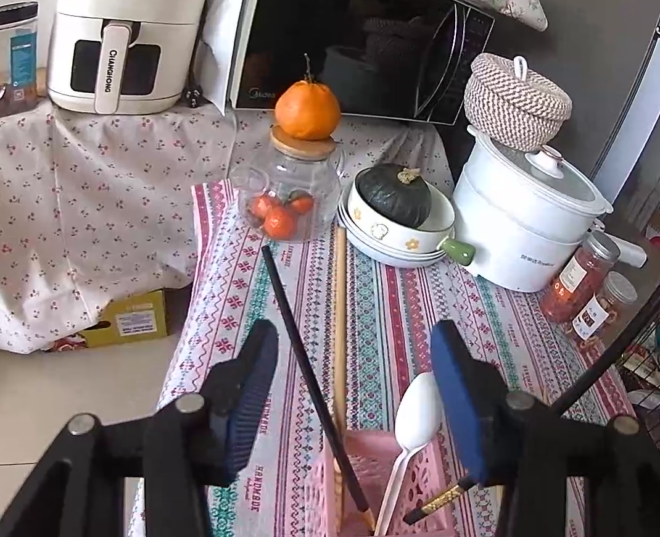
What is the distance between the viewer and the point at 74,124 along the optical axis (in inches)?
16.43

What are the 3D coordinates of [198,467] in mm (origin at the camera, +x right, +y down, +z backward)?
(-27, 40, -66)

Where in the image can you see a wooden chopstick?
(339, 328)

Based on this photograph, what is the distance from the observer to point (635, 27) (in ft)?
1.401

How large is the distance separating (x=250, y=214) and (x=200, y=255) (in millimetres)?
122

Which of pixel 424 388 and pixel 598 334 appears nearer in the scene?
pixel 424 388

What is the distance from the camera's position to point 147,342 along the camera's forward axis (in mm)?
659

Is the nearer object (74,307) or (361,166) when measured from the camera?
(74,307)

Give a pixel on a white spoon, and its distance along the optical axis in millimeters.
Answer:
[416,416], 214 millimeters

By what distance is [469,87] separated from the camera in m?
0.494

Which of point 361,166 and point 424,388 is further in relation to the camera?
point 361,166

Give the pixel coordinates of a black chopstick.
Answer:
(302, 358)

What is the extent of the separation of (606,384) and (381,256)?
385 mm

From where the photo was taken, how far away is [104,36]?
323 millimetres

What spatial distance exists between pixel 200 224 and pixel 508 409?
1.843 ft

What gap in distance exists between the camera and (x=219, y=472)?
0.220 feet

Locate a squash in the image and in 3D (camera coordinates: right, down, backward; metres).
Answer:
[401, 215], at (0.088, -0.065, -0.464)

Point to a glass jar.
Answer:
(289, 191)

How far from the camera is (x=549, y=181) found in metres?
0.450

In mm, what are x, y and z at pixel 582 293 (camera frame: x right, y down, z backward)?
(360, 44, -457)

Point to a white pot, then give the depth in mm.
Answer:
[524,222], 448 mm

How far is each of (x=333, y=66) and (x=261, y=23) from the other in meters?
0.137

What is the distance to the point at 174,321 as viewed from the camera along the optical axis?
2.250 feet
